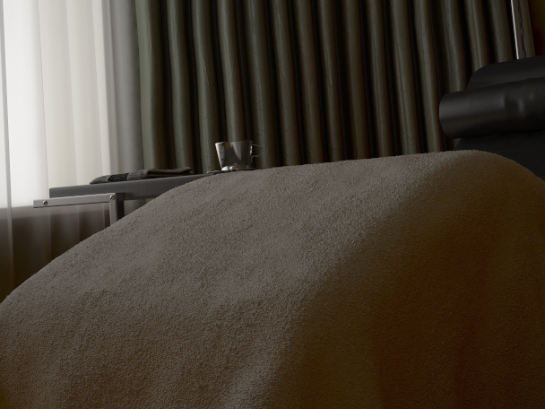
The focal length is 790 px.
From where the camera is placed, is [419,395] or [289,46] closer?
[419,395]

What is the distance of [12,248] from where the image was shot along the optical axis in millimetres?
2567

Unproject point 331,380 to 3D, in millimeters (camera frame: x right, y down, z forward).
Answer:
(59, 172, 810)

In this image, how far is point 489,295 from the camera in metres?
1.05

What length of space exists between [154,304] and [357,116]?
2122 mm

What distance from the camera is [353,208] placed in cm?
100

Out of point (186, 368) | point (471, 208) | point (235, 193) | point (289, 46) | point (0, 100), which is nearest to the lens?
point (186, 368)

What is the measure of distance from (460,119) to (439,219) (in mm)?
1203

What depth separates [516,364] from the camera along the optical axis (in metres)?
1.07

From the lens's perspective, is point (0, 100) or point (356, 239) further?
point (0, 100)

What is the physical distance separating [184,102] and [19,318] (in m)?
1.84

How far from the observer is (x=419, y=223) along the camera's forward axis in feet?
3.16

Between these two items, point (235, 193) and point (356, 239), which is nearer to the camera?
point (356, 239)

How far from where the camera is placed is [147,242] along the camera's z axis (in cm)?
116

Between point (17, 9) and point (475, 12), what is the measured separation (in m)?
1.67

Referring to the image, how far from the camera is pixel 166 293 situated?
38.6 inches

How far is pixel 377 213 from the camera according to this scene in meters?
0.97

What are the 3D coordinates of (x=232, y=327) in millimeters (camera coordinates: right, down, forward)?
(-42, 129, 868)

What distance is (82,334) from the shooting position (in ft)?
3.36

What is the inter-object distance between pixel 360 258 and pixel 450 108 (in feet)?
4.41

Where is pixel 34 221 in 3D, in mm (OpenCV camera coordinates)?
(-779, 53, 2665)

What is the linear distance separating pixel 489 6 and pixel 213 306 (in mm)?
2424

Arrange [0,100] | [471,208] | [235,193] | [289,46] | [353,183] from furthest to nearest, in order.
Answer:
[289,46] > [0,100] > [235,193] > [353,183] > [471,208]
